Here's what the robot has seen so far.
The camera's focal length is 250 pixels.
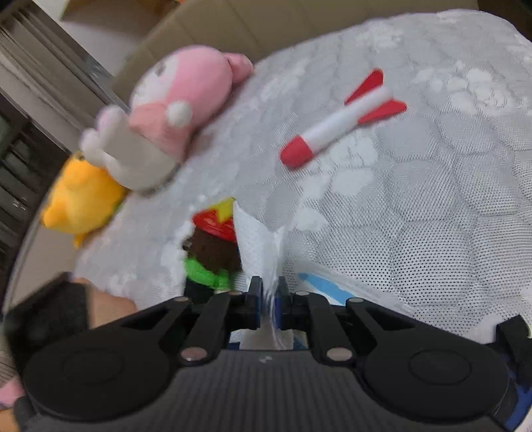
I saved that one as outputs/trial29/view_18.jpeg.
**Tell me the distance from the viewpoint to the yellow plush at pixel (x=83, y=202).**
53.9 centimeters

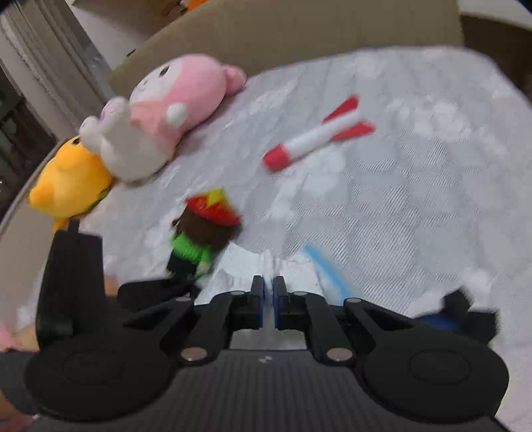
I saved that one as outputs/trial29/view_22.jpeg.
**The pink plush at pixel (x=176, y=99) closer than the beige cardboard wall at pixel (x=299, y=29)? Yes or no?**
yes

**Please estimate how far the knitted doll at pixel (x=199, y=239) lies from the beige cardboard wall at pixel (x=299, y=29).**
70.2 centimeters

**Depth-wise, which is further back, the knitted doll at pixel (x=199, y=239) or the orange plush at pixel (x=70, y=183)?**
the orange plush

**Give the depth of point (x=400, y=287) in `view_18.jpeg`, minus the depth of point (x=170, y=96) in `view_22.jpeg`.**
-31.3 centimeters

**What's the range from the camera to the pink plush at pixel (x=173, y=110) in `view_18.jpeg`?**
40.2 centimeters

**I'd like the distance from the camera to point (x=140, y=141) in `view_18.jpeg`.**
41.3 centimeters

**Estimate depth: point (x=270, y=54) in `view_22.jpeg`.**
67.1 centimeters

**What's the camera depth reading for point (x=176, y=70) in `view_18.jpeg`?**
43.2 centimeters

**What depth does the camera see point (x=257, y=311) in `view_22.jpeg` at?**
9.5 centimeters

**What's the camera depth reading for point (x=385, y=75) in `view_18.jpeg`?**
31.0 centimeters

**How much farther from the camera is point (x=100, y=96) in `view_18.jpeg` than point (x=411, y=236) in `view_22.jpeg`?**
116.5 centimeters

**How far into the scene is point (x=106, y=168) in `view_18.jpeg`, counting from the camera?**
48.2 centimeters

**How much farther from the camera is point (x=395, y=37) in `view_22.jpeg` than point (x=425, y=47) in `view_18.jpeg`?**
20.3 centimeters

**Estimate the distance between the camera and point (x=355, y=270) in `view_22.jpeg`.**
22.6 centimeters

